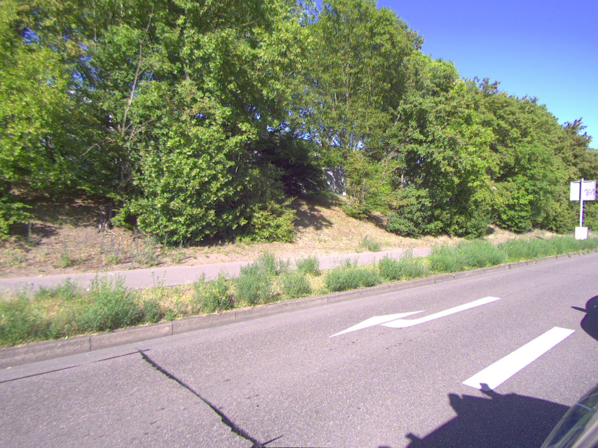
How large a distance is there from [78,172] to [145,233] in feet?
7.59

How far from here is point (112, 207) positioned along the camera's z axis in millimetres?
10233

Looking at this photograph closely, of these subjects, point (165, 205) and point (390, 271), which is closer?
point (390, 271)

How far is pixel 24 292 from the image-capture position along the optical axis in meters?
5.21

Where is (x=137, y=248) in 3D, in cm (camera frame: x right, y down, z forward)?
(-390, 57, 885)

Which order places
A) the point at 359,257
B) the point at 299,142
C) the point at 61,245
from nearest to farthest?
the point at 61,245 → the point at 359,257 → the point at 299,142

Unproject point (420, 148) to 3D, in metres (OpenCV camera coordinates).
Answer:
(5.45, -3.31, 16.84)

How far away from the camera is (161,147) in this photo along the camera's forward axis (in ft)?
34.9

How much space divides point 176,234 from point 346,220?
366 inches

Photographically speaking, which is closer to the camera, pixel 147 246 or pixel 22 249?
pixel 22 249

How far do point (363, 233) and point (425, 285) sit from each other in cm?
761

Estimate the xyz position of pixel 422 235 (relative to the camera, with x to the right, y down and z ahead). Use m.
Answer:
(6.22, 0.54, 18.89)

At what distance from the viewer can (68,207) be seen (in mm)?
10556

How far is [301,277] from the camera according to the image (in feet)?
25.5

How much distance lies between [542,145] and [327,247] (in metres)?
21.0

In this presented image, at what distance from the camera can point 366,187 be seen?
21.9 meters

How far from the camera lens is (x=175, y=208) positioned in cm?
1002

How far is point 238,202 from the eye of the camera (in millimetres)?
12804

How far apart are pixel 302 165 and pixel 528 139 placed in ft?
81.9

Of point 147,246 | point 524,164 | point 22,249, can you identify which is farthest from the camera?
point 524,164

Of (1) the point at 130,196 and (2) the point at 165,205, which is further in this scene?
(1) the point at 130,196

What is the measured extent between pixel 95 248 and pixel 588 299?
36.1 feet

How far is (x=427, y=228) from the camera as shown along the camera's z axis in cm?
1948
